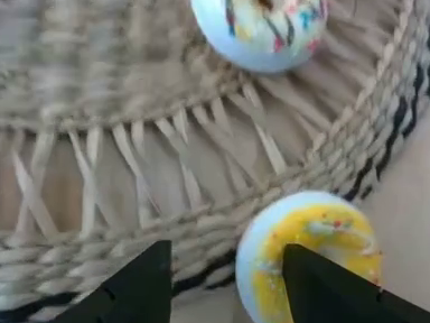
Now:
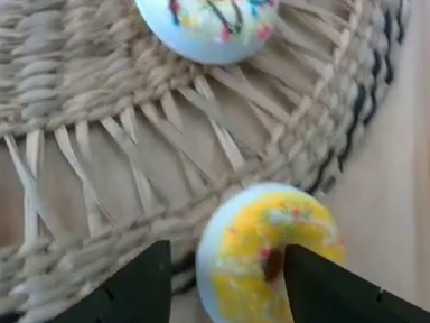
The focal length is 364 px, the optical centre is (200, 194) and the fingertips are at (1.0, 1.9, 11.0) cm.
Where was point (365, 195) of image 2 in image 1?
[402, 206]
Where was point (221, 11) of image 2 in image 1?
[274, 23]
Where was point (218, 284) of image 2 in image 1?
[257, 281]
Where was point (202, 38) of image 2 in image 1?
[254, 48]
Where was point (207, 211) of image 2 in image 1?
[250, 211]
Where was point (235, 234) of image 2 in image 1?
[277, 239]
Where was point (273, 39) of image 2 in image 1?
[319, 51]
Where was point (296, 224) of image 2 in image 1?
[336, 235]
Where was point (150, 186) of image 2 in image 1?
[197, 185]
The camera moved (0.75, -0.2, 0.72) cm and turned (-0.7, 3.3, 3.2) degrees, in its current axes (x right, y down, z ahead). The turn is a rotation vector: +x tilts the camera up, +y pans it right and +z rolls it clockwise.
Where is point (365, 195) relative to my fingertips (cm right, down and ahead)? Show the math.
In image 1: (402, 206)
Lens distortion: small
Without the rotation = (402, 206) rotated by (0.7, -3.3, -3.2) degrees = (376, 191)
Parallax in x = 376 - 365 = 11 px
Pixels from centre = 376 - 200 = 176 px
Depth = (focal length · move right - pixels from centre · move ahead) / parallax = (364 · 0.75 - 176 · 0.72) / 11 = (273 - 126.72) / 11 = 146.28 / 11 = 13.3 cm
Right of the camera = (x - centre x) · depth / focal length = (365 - 200) · 13.3 / 364 = 6.0 cm
Down from the camera = (y - centre y) · depth / focal length = (195 - 194) · 13.3 / 364 = 0.0 cm
Offset = (right, down, depth) - fingertips = (6.0, 0.0, 13.3) - (1.0, 1.9, 11.0) = (5.0, -1.9, 2.3) cm
Would closing now pinch that exact spot? no
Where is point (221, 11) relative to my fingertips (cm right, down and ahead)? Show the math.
In image 1: (274, 23)
Lens distortion: small
Without the rotation = (274, 23) rotated by (0.7, -3.3, -3.2) degrees = (243, 16)
Parallax in x = 243 - 221 = 22 px
Pixels from centre = 243 - 200 = 43 px
Depth = (focal length · move right - pixels from centre · move ahead) / parallax = (364 · 0.75 - 43 · 0.72) / 22 = (273 - 30.96) / 22 = 242.04 / 22 = 11.0 cm
Right of the camera = (x - centre x) · depth / focal length = (221 - 200) · 11.0 / 364 = 0.6 cm
Down from the camera = (y - centre y) · depth / focal length = (11 - 194) · 11.0 / 364 = -5.5 cm
Offset = (right, down, depth) - fingertips = (0.6, -5.5, 11.0) - (1.0, 1.9, 11.0) = (-0.4, -7.4, 0.0) cm
Would closing now pinch that exact spot? no
